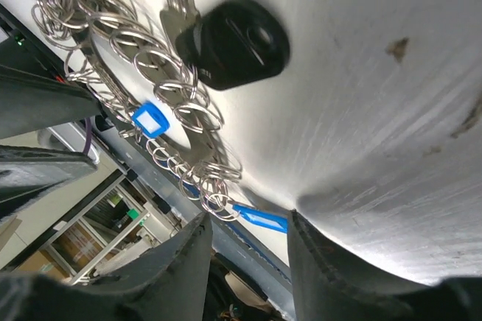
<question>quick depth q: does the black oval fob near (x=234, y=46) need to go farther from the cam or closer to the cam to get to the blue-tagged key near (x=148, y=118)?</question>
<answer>farther</answer>
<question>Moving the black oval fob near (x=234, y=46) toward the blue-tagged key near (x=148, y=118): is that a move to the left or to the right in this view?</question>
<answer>left</answer>
